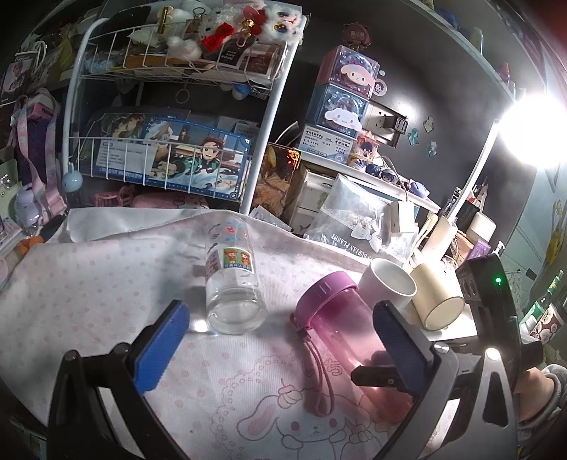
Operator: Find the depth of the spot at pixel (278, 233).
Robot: Approx. 0.325 m.
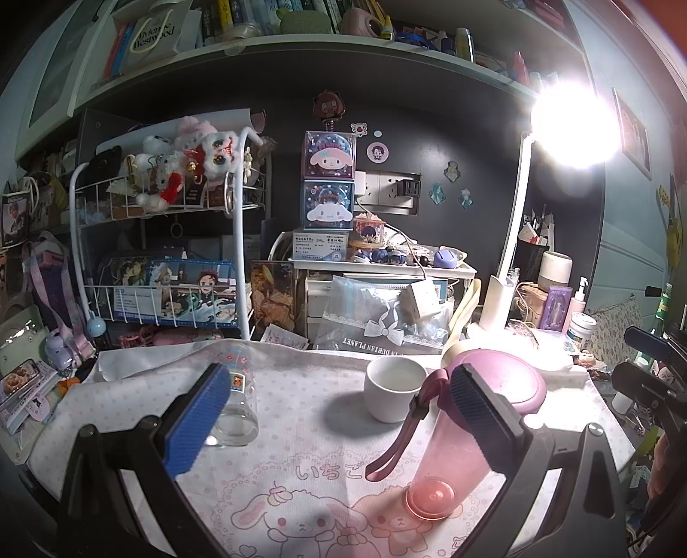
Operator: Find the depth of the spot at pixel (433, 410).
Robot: Approx. 0.328 m.
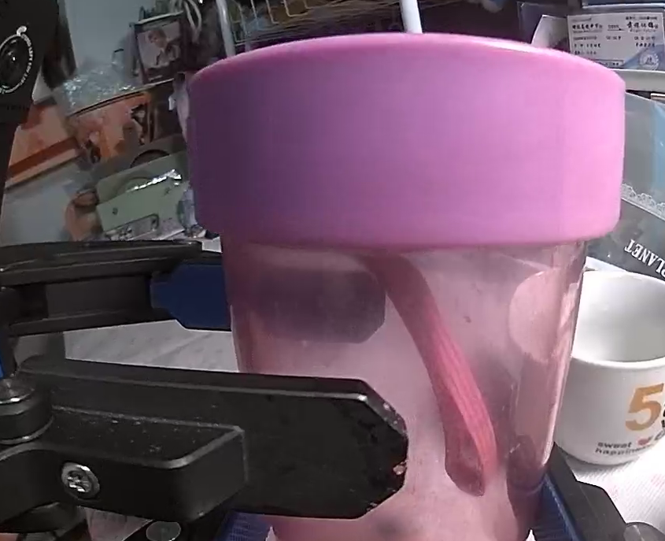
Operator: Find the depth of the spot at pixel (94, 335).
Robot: Approx. 0.449 m.
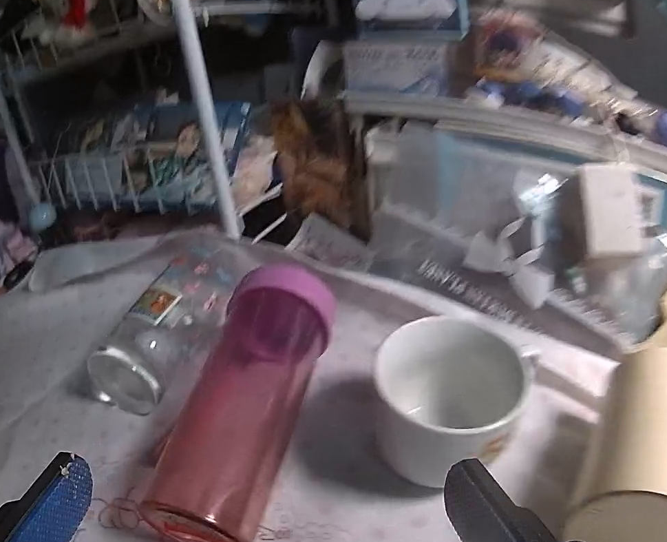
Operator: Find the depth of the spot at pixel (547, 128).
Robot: Approx. 0.265 m.
